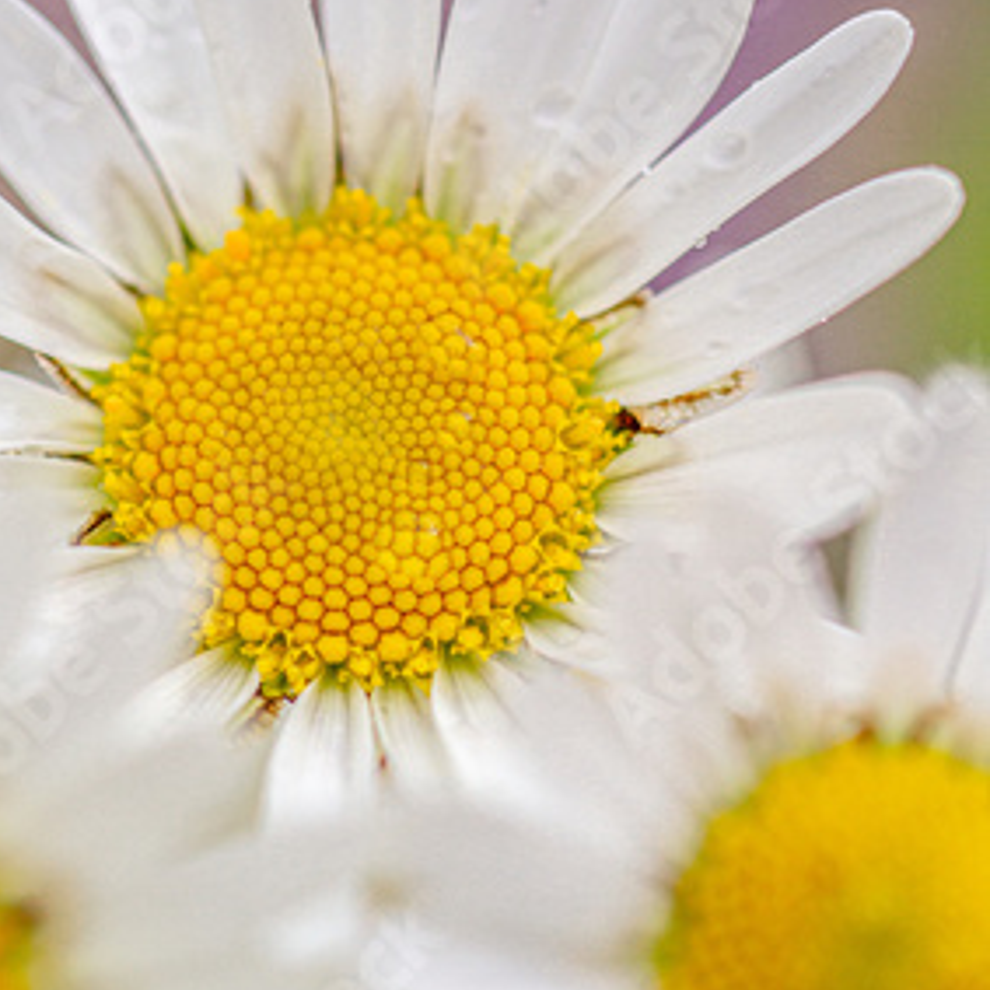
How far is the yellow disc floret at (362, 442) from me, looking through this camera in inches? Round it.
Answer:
4 inches
